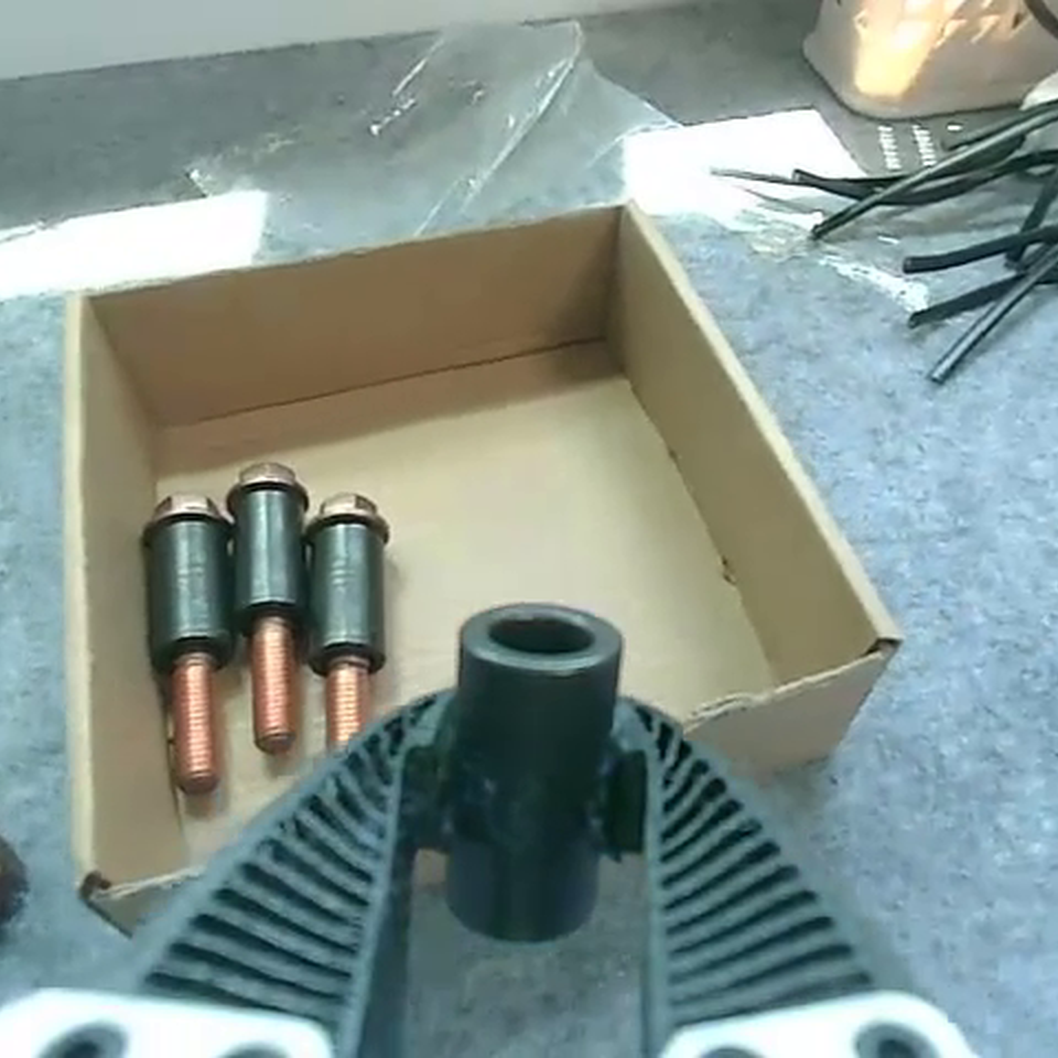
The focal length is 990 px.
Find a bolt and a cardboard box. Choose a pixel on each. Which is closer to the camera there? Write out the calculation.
Bolt: at (347, 538), depth: about 24.2 cm
Cardboard box: at (556, 430), depth: about 29.1 cm
Comparison: 24.2 < 29.1
Closer: bolt
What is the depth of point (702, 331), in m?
0.247
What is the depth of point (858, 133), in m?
0.404
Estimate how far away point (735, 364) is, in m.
0.239
